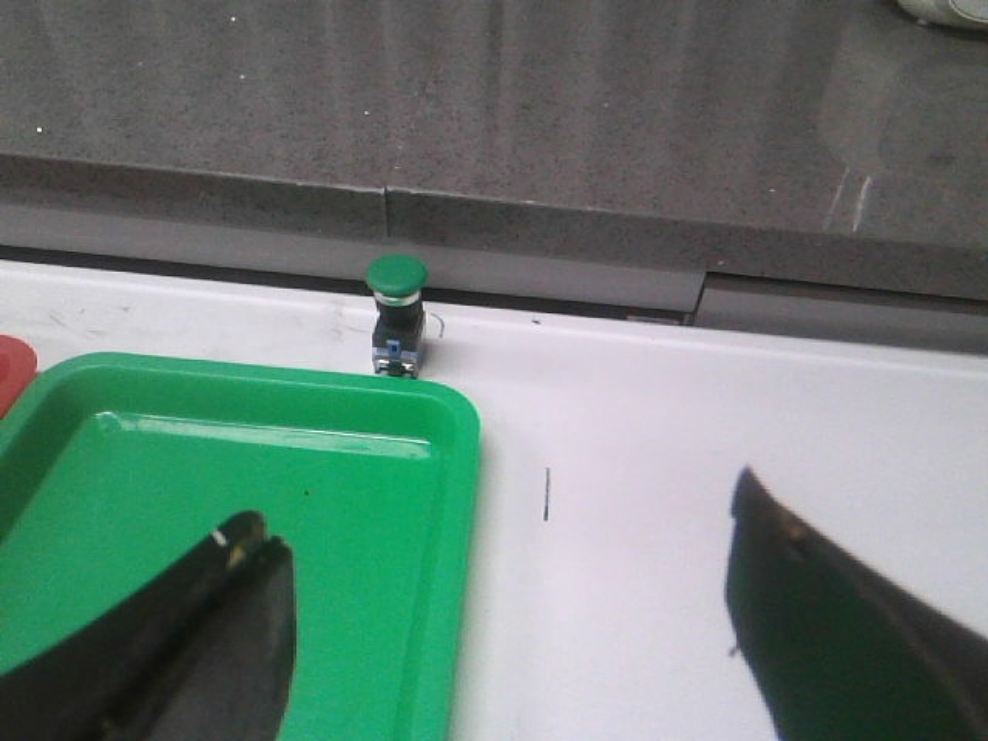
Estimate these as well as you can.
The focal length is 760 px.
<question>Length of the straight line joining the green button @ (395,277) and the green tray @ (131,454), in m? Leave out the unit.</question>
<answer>0.185</answer>
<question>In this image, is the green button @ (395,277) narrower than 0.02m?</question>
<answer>no</answer>
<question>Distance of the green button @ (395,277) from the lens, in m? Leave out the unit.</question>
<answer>0.468</answer>
